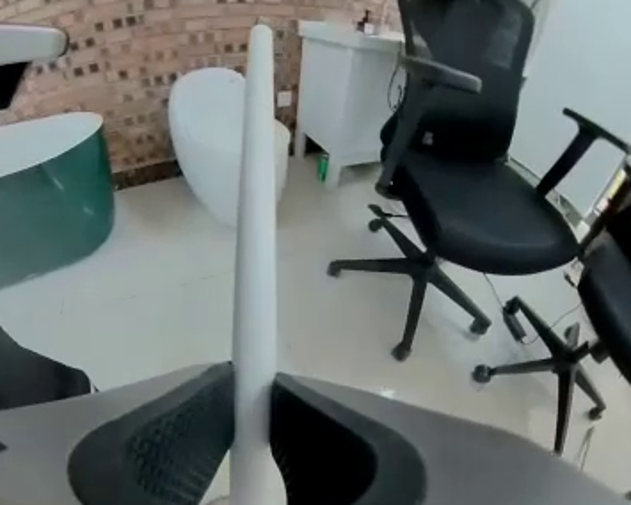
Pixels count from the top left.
Let me know the depth of the spot at pixel column 288, row 239. No need to be exact. ~1232 millimeters
Let me know the depth of the spot at pixel column 454, row 345. No need to be exact. ~1002 millimeters
Let me know the depth of the spot at pixel column 311, row 294. No need to be exact. ~1055 millimeters
Let me know the depth of the spot at pixel column 89, row 36. No need to be exact. ~712 millimeters
